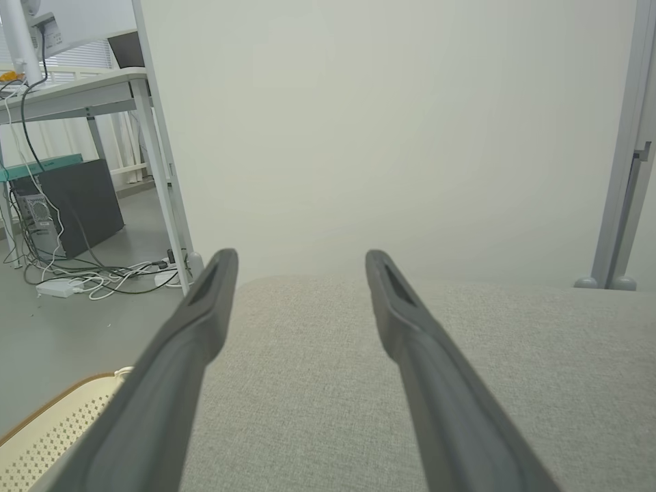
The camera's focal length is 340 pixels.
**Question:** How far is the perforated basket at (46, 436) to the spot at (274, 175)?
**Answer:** ~0.686 meters

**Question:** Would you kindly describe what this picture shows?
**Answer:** Two grey gripper fingers reach over a light grey fabric surface in front of a plain pale panel, with a white-legged table, a dark computer case and tangled cables on the left.

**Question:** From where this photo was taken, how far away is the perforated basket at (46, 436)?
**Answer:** I'd say 0.569 meters.

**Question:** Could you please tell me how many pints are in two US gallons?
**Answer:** 16 pints

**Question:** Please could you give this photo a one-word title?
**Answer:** Workspace

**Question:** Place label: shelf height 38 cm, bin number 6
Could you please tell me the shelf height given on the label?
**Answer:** 38 cm

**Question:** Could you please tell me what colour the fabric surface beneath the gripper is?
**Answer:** Light grey

